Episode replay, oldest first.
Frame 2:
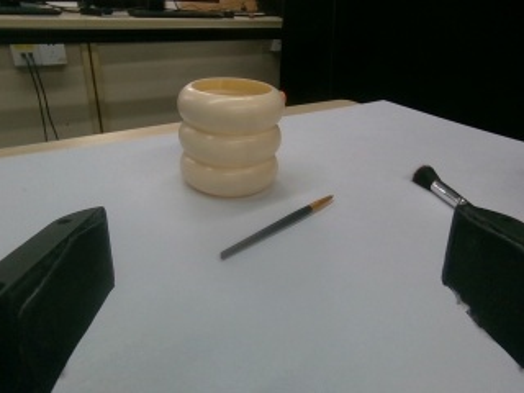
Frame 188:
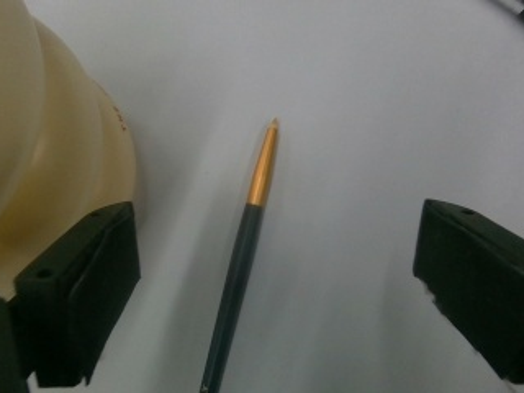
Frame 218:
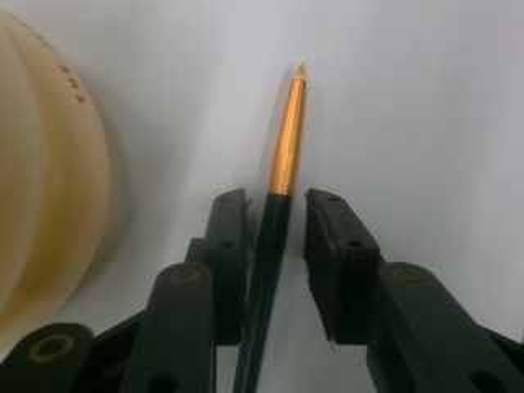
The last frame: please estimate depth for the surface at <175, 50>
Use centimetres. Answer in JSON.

{"result_cm": 10.9}

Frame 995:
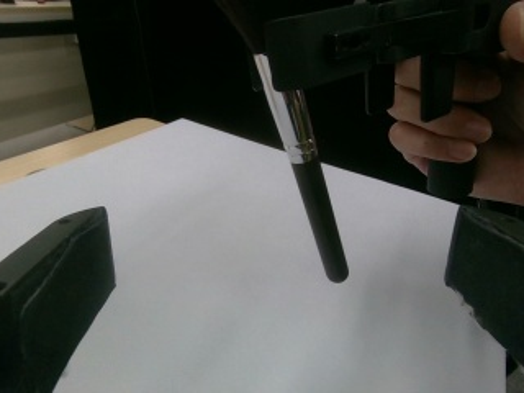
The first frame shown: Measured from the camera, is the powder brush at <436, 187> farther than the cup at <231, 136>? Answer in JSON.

{"result": true}

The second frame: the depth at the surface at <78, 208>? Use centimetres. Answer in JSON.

{"result_cm": 11.2}

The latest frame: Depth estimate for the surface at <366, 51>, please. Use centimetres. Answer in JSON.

{"result_cm": 12.7}

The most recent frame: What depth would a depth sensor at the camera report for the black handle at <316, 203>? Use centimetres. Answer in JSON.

{"result_cm": 15.2}

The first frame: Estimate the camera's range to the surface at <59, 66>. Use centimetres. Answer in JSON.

{"result_cm": 128.9}

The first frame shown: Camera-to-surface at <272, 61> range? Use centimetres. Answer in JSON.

{"result_cm": 194.2}

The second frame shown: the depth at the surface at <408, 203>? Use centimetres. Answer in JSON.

{"result_cm": 15.3}

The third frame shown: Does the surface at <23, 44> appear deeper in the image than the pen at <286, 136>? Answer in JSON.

{"result": false}

